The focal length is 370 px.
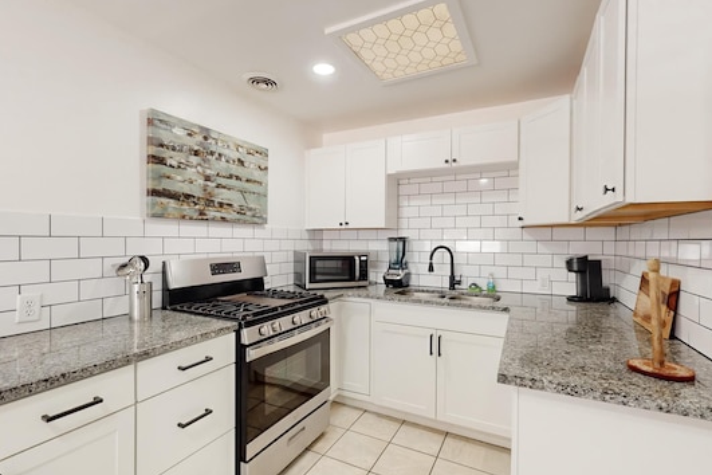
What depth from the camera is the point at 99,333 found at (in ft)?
4.74

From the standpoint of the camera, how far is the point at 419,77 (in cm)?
233

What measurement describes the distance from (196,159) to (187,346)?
3.90ft

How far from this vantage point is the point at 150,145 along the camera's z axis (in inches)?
74.2

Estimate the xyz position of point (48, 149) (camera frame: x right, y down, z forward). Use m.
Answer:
(-1.34, -0.38, 1.50)

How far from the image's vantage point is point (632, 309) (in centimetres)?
210

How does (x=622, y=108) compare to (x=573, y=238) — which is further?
(x=573, y=238)

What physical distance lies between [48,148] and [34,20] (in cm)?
52

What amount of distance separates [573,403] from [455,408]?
144 cm

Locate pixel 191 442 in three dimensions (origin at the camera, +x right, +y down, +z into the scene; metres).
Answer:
(-0.69, 0.85, 1.47)

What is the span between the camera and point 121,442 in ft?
3.94

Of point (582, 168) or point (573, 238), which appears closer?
point (582, 168)

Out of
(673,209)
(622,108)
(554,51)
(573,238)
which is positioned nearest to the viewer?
(622,108)

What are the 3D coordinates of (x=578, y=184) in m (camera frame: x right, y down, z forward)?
(1.13, -0.27, 1.96)

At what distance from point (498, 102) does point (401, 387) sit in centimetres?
218

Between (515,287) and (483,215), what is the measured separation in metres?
0.60

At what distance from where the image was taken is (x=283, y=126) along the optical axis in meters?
3.01

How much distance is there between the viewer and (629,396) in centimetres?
98

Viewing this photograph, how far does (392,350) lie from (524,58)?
1978mm

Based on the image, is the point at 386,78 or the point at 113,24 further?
the point at 386,78

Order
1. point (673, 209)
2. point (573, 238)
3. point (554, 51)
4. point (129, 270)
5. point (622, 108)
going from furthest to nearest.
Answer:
point (573, 238) → point (554, 51) → point (129, 270) → point (673, 209) → point (622, 108)

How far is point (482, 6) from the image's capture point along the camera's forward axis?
1.67 meters

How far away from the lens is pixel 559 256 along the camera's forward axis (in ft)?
8.93
